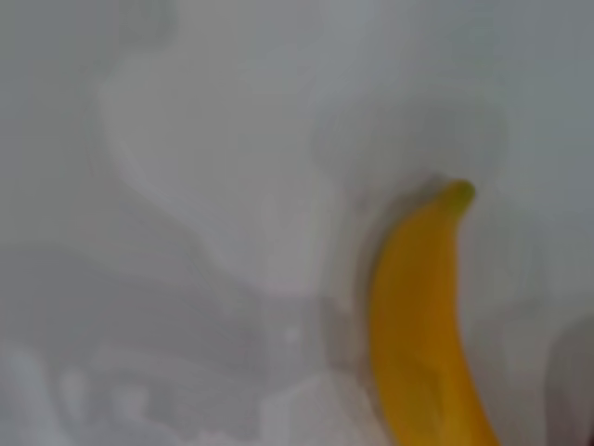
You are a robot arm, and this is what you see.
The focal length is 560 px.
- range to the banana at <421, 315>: 23.3 centimetres.
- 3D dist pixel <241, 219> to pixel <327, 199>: 4.2 centimetres.
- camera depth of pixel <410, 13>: 26.8 centimetres.
